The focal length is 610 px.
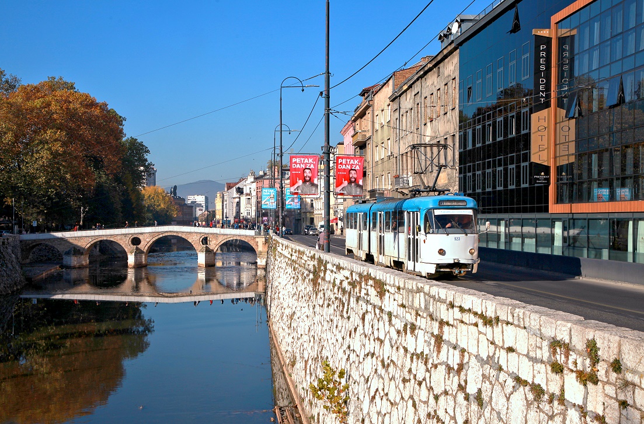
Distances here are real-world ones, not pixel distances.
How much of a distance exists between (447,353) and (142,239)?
2717 inches

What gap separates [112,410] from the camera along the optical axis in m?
22.0

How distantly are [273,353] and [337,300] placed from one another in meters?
14.9

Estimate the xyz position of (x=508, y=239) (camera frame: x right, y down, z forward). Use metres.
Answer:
(10.55, 1.57, 34.72)

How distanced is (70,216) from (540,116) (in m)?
57.3

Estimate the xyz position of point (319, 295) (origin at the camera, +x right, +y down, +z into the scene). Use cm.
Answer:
(-8, 233, 1717)

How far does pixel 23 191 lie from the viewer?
61.1 meters

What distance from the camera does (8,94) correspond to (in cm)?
7319

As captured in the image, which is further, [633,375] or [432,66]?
[432,66]

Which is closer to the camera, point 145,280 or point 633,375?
point 633,375

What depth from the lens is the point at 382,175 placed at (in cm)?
5934

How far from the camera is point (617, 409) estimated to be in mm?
4289

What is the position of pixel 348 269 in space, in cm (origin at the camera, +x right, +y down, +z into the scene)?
(60, 128, 1364)

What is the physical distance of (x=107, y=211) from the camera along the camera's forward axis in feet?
258

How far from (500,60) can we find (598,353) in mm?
32190

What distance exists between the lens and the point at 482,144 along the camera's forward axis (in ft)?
122

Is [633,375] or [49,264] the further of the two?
[49,264]

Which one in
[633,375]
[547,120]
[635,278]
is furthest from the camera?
[547,120]

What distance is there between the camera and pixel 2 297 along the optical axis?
4456 centimetres

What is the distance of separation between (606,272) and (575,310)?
983cm

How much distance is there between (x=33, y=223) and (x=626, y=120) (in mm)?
58969

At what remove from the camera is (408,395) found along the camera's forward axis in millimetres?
8633

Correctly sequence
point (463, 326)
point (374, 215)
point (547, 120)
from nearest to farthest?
point (463, 326) < point (374, 215) < point (547, 120)
